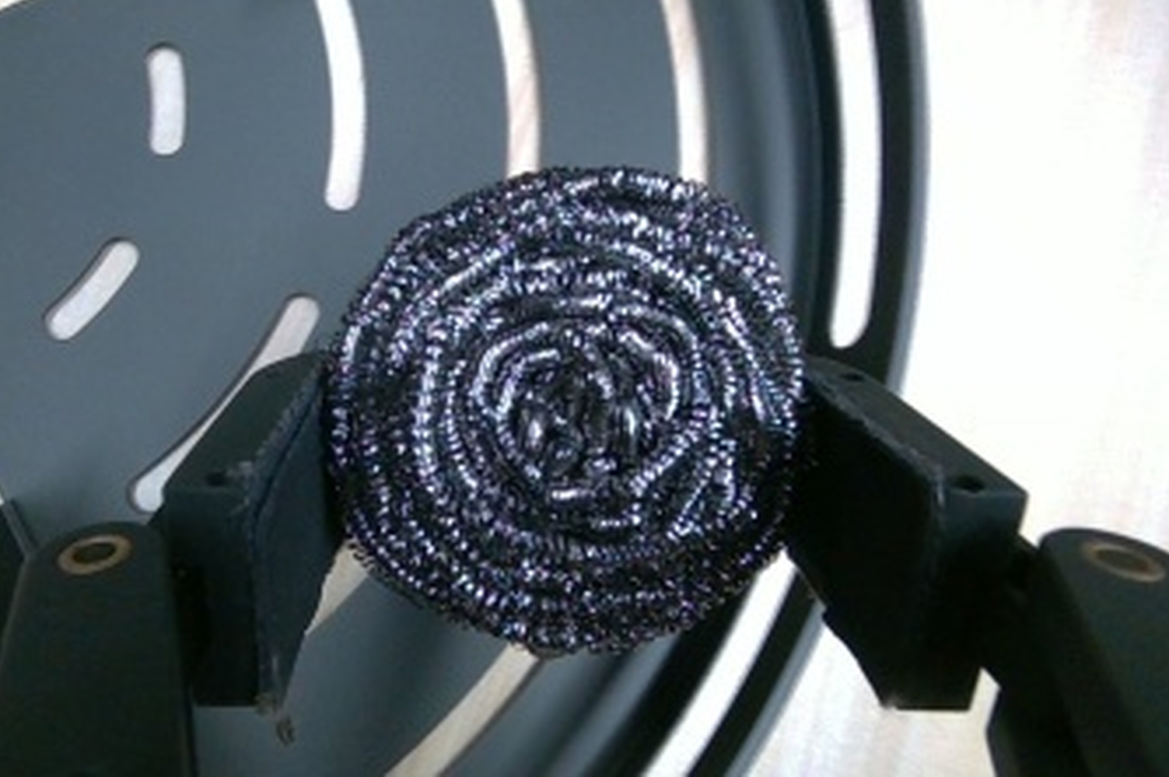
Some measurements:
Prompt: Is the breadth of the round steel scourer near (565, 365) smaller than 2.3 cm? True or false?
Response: False.

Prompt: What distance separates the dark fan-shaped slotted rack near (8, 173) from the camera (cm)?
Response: 16.5

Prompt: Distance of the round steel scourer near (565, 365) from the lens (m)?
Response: 0.070

